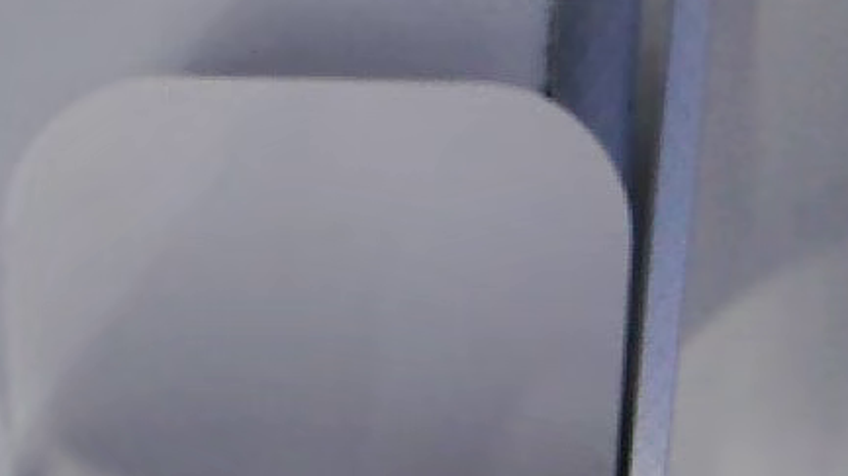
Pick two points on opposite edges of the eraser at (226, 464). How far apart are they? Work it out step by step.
Physical size: about 6.2 cm
Opposite edges: (16, 464), (615, 464)
Size in the image = 615 - 16 = 599 px
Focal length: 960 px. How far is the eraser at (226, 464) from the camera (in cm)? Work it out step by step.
Depth = focal length * physical size / size in the image = 960 * 6.2 / 599 = 9.9 cm
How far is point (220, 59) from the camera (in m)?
0.12
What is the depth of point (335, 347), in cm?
9.8
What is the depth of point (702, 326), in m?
0.14
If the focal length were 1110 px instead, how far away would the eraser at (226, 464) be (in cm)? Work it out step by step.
Depth = focal length * physical size / size in the image = 1110 * 6.2 / 599 = 11.5 cm
